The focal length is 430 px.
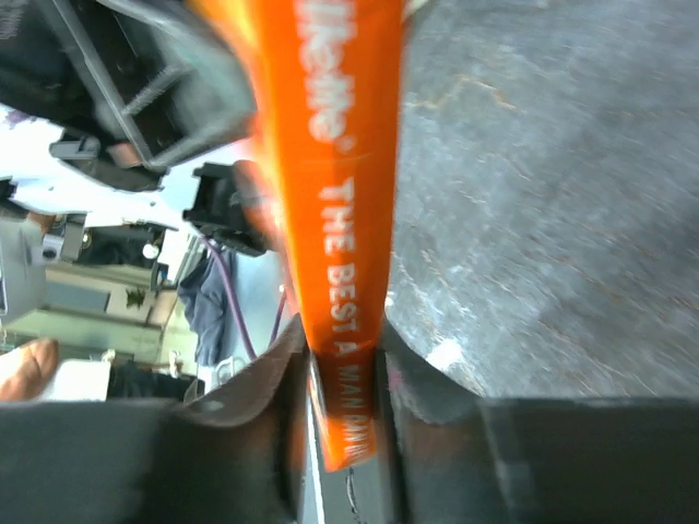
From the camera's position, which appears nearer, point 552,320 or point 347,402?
point 347,402

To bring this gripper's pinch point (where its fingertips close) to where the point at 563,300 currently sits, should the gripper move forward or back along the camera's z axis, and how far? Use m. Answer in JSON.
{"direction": "forward", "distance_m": 0.079}

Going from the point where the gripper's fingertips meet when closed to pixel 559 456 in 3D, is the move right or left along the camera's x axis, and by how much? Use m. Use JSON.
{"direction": "right", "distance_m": 0.018}

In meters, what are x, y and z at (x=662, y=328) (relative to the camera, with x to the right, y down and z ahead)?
(0.137, 0.028, 0.183)

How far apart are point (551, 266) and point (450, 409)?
198 mm

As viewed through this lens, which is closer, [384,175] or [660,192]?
[384,175]

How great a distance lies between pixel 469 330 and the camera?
0.281 metres

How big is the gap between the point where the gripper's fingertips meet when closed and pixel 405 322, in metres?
0.200

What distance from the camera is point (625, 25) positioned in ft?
0.774

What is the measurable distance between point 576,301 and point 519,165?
0.336 feet

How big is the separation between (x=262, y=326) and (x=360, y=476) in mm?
327

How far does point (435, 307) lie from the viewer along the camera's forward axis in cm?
31.6

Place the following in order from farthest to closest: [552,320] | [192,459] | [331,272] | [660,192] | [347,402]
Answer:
[552,320], [660,192], [347,402], [331,272], [192,459]

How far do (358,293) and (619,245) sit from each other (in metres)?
0.173

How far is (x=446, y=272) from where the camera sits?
0.314 m

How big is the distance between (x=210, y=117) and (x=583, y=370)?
0.202 meters

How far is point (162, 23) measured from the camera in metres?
0.128

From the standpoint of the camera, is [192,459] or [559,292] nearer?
[192,459]

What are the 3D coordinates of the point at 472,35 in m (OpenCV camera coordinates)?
(0.106, -0.193, 0.360)

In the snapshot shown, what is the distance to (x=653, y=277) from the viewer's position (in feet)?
0.629

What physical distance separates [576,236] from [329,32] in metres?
0.212

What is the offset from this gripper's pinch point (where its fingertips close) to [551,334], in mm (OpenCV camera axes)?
(111, 18, 79)

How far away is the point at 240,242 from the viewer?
0.435 m

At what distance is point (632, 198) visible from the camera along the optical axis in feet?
0.684

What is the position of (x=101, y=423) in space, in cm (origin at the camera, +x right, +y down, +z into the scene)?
(-1.9, 1.3, 3.3)

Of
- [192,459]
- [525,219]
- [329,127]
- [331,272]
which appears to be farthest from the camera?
[525,219]

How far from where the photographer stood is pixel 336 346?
0.363 feet
